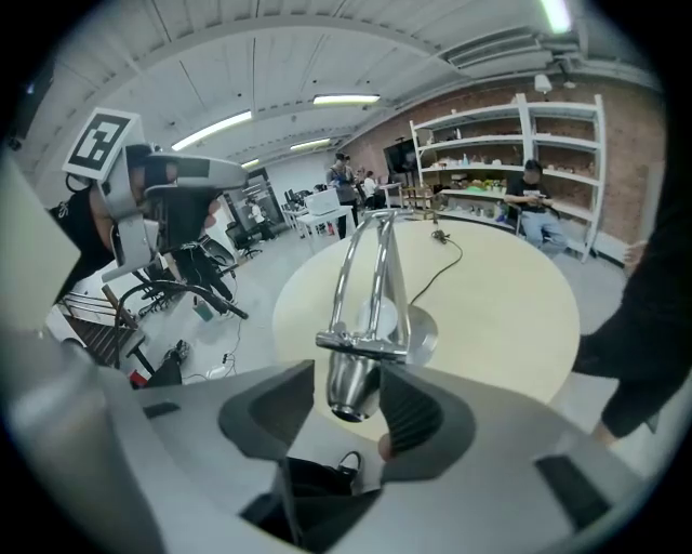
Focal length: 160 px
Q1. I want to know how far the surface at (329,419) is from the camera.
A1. I'd estimate 22 centimetres.

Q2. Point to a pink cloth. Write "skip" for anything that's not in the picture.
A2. skip

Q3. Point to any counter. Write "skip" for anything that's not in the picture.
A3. (486,304)

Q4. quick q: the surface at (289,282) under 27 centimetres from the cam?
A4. no

